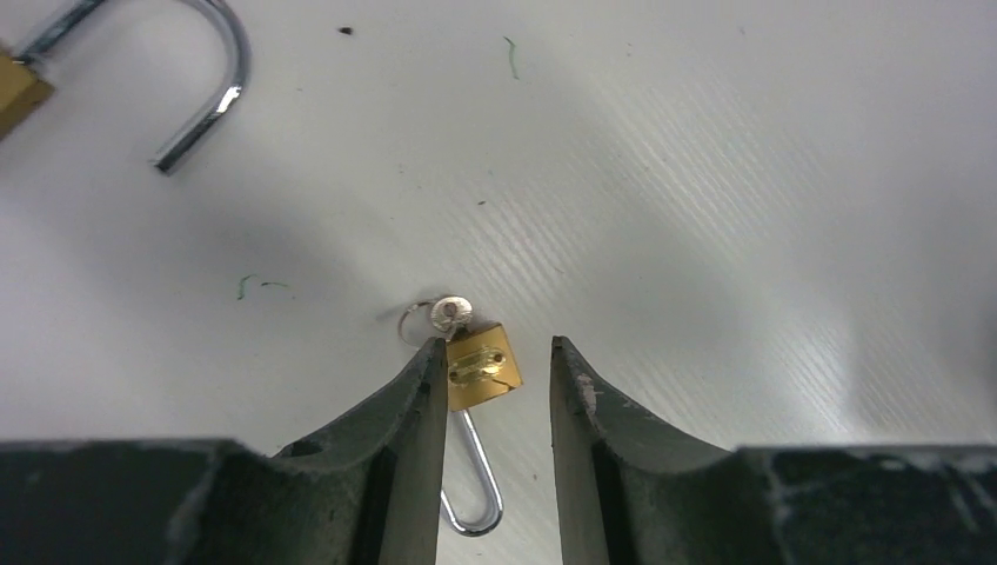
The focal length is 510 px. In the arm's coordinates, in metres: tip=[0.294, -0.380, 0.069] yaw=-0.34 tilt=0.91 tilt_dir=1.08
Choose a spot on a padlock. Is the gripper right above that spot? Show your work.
Padlock: at (482, 371)
Going straight down, the gripper lands at: (477, 333)
Offset right in the image ≈ 0.002 m
Offset up in the image ≈ -0.014 m
Image right, in the arm's axes = (cos(yaw), sin(yaw)) = (cos(-0.34), sin(-0.34)) = (0.943, -0.333)
Image up, in the arm's axes = (-sin(yaw), cos(yaw)) = (0.333, 0.943)
Move = offset right · image right + offset up · image up = 0.002 · (0.943, -0.333) + (-0.014) · (0.333, 0.943) = (-0.003, -0.014) m
Target = tip + move = (0.294, -0.380) + (-0.003, -0.014) = (0.291, -0.394) m
Distance to move = √((-0.003)² + (-0.014)²) = 0.014 m
Lined up (within 0.02 m)? 0.014 < 0.02, so yes
